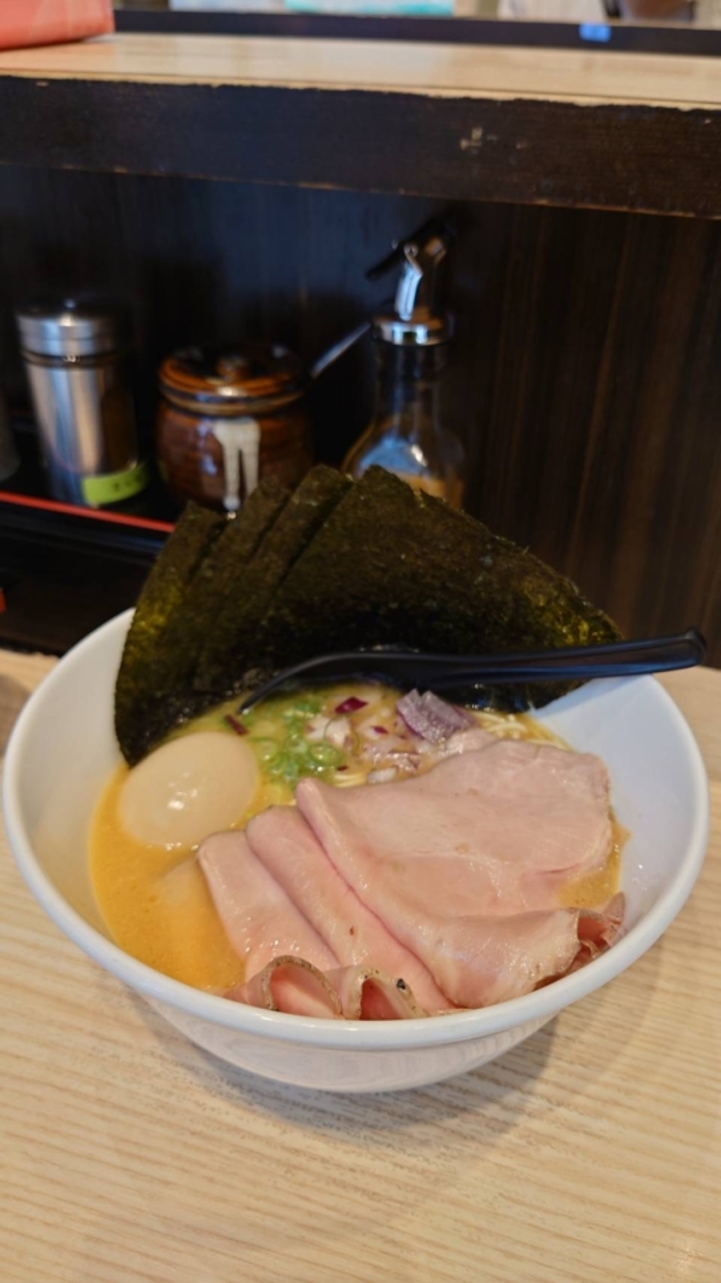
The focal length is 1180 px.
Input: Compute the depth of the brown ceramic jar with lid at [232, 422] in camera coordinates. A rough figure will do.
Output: The brown ceramic jar with lid at [232, 422] sits about 57 cm away.
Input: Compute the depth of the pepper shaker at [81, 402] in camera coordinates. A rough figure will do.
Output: The pepper shaker at [81, 402] sits about 61 cm away.
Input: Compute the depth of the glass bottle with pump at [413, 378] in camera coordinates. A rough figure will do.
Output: The glass bottle with pump at [413, 378] sits about 57 cm away.
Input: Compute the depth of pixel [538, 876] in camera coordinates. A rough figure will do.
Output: Pixel [538, 876] sits about 41 cm away.
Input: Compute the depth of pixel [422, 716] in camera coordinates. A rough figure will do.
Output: Pixel [422, 716] sits about 48 cm away.
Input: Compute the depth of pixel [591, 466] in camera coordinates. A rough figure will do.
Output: Pixel [591, 466] sits about 64 cm away.
